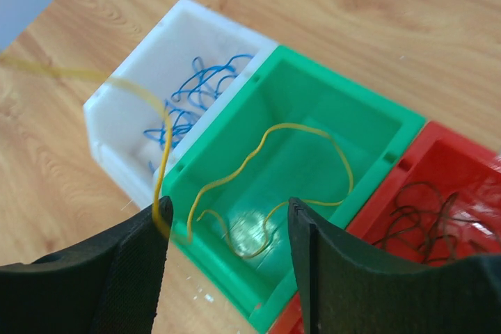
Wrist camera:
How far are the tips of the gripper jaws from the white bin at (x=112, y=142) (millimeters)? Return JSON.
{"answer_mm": 211}

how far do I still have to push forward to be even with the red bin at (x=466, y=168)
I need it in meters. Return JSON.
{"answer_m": 0.034}

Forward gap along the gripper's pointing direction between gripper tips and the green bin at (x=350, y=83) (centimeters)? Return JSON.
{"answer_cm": 9.6}

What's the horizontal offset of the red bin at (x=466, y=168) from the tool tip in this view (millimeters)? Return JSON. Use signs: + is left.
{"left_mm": -141}

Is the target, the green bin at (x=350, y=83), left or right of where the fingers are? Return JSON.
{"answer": "right"}

